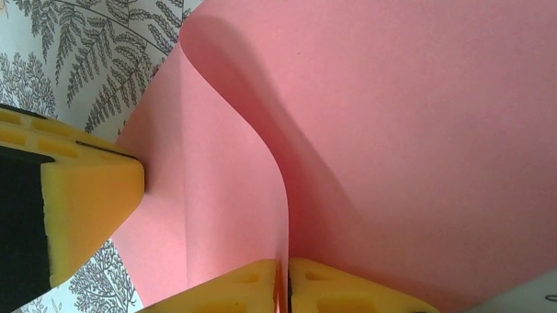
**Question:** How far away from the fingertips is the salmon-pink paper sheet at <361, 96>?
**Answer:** 5.0 centimetres

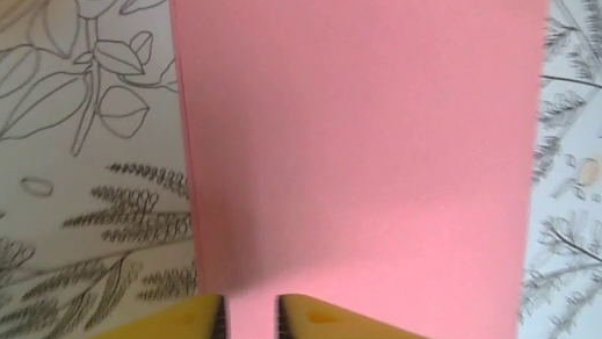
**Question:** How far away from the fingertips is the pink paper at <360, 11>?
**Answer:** 6.8 centimetres

